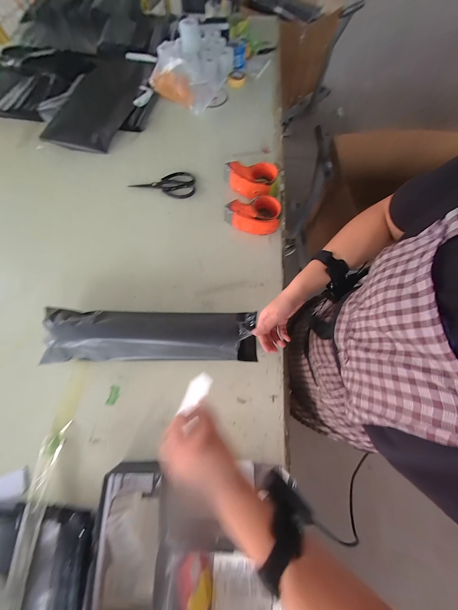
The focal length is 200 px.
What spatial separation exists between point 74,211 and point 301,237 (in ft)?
4.211

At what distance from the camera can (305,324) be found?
0.564 meters

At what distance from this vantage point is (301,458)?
1019 mm

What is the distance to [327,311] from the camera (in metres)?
0.435

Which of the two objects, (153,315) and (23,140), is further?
(23,140)

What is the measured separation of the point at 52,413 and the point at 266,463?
0.483 m

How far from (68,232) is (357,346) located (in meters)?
0.881

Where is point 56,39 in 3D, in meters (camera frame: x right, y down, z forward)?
(-0.809, -1.250, 0.942)

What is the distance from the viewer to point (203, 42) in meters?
0.840

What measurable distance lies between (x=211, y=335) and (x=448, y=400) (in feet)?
1.161

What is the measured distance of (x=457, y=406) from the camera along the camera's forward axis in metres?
0.168

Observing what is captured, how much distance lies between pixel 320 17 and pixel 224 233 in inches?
82.00

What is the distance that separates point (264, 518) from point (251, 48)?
1532 mm

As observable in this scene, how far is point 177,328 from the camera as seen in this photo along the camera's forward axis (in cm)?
44.2

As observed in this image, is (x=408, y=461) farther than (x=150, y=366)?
No

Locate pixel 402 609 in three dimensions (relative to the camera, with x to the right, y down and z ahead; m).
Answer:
(0.450, 0.789, 0.520)

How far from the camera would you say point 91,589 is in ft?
1.070

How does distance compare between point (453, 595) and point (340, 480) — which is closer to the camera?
point (453, 595)

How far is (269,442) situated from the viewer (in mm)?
436

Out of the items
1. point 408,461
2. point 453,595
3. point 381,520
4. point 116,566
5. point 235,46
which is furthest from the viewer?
point 235,46

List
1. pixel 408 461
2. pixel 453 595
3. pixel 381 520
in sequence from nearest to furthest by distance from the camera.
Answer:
1. pixel 408 461
2. pixel 453 595
3. pixel 381 520

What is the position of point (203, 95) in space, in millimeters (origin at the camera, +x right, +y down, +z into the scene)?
(-99, -812, 777)

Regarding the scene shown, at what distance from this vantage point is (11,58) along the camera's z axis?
896mm
